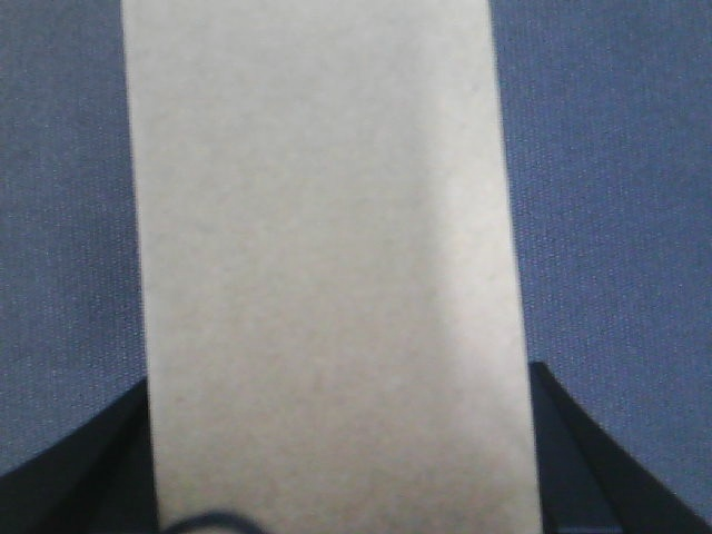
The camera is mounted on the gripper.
Depth comparison of the spot at x=661, y=357 and the spot at x=185, y=258: the farther is the spot at x=661, y=357.
From the lens, the spot at x=425, y=170 is about 8 centimeters away.
Comparing the spot at x=215, y=293 with the spot at x=622, y=213, the object at greater depth is the spot at x=622, y=213.
The distance between the lens and the spot at x=334, y=255 is 8 centimeters.
The image puts the spot at x=193, y=128 at a depth of 8 centimeters.
Straight-line distance, the spot at x=425, y=170 to the spot at x=185, y=258: 4 centimeters.
